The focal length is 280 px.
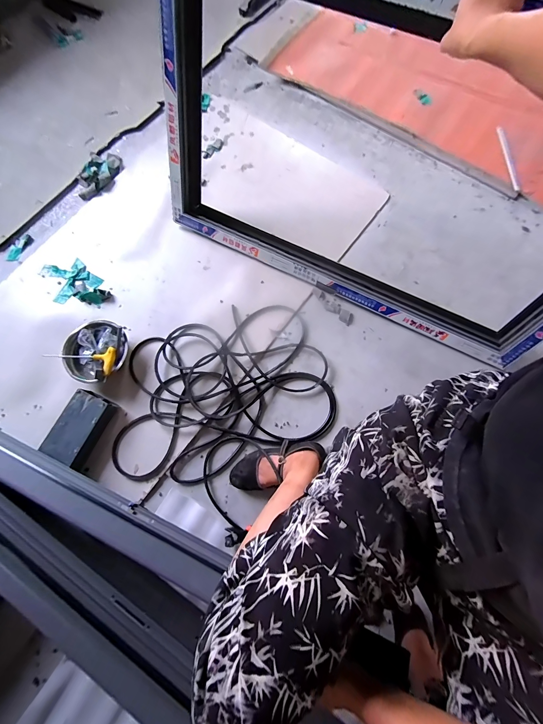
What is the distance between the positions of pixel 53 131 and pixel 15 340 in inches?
33.28

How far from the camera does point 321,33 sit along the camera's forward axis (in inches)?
43.96

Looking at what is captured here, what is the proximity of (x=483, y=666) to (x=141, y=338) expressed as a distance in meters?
0.929

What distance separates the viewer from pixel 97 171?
99.3cm

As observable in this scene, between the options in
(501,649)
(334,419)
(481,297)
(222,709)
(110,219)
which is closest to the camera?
(222,709)

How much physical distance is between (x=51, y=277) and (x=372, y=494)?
110.3cm

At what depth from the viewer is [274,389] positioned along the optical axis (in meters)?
0.791

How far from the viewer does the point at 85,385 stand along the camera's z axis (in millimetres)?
767

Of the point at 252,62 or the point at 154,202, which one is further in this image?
the point at 252,62

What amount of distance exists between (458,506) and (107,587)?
61.3 centimetres

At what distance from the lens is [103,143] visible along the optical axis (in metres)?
1.049

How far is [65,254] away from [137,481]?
77.1cm

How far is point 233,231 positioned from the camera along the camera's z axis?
888mm

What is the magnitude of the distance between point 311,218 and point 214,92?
724mm

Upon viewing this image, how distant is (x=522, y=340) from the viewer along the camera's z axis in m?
0.715

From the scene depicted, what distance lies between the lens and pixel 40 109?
1.100 meters

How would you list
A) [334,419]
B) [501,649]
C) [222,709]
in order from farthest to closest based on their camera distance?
[334,419]
[501,649]
[222,709]

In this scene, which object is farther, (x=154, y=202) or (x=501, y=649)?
(x=154, y=202)

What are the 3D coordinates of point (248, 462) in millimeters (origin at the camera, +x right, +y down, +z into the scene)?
(-58, 257, 706)

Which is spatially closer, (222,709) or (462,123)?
(222,709)

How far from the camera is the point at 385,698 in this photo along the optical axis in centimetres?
32.8

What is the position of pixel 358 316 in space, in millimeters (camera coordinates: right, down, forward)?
(268, -138, 847)

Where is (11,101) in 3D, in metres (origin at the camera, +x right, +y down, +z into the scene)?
(-1.053, -1.055, 1.117)
